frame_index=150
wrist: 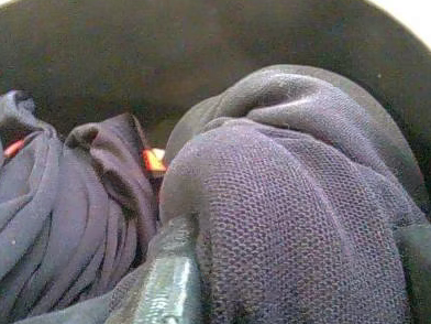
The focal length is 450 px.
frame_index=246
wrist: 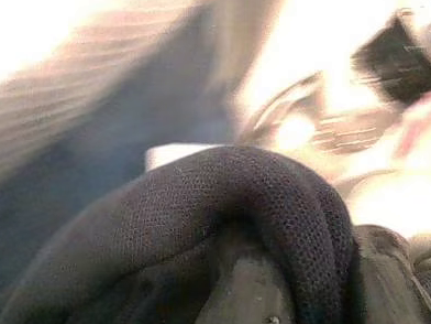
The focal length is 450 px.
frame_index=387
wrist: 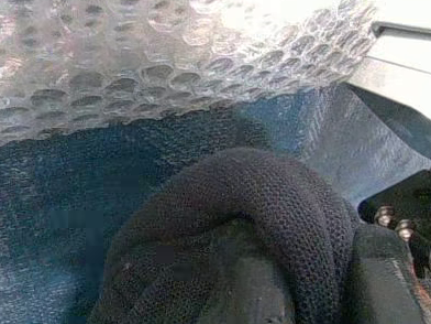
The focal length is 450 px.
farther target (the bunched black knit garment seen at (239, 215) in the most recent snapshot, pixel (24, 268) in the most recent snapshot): pixel (24, 268) in the most recent snapshot
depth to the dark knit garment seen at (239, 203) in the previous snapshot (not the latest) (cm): 9
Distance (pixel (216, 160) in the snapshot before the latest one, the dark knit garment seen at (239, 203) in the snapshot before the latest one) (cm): 1
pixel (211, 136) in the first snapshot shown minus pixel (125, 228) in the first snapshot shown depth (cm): -13
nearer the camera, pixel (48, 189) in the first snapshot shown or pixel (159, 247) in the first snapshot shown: pixel (159, 247) in the first snapshot shown
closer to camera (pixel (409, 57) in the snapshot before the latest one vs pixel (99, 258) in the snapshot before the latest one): pixel (99, 258) in the snapshot before the latest one
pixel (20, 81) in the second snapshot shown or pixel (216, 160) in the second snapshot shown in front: pixel (216, 160) in the second snapshot shown
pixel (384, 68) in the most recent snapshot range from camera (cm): 12
